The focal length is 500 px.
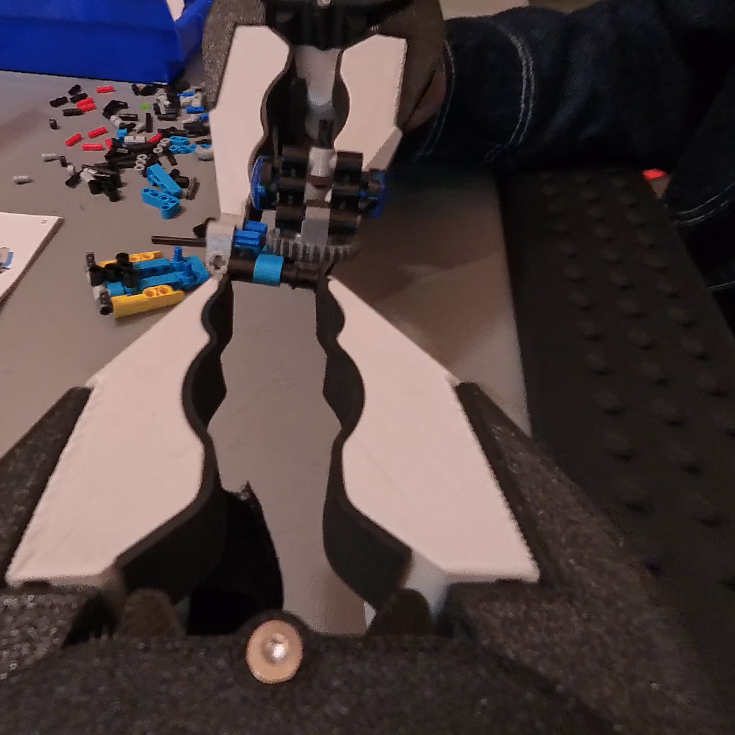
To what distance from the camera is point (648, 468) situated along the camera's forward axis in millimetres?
220

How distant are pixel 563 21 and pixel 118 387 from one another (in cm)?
38.1

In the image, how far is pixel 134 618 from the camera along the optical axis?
2.19 inches

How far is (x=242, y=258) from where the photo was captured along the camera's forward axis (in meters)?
0.14

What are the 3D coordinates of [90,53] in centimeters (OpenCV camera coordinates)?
(-26.3, -29.7, 41.0)

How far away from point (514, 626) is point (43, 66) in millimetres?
588

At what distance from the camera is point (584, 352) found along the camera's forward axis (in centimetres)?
25.8

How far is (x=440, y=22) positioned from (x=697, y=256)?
0.861 feet

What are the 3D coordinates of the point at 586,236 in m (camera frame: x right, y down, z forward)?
(0.124, -0.079, 0.318)

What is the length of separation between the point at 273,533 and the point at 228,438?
47 mm

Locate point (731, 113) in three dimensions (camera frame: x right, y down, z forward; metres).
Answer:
(0.197, -0.143, 0.308)

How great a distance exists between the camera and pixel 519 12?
0.34 metres

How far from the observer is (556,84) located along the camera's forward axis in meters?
0.33

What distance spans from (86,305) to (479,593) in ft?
0.86

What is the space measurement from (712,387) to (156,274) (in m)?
0.28

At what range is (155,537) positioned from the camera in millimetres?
64

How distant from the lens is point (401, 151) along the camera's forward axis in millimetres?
334

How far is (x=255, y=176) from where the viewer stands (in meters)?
0.15
